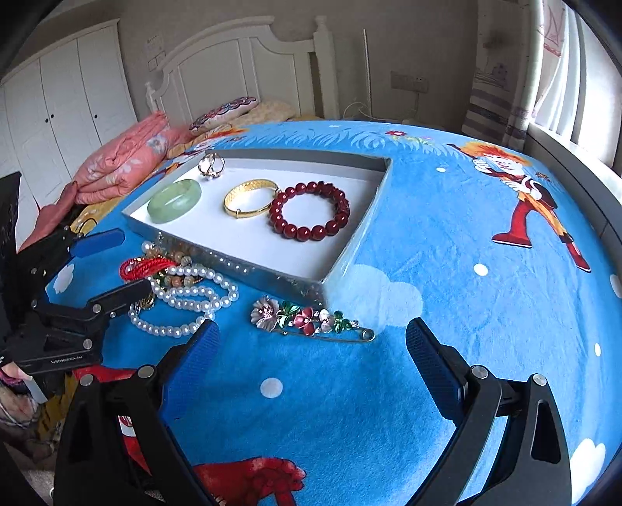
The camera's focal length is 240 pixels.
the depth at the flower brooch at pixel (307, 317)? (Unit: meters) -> 0.139
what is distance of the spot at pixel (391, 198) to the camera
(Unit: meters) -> 0.229
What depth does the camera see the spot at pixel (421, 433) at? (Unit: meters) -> 0.088
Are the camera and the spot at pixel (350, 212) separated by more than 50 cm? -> No.
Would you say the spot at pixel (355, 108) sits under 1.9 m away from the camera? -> Yes.
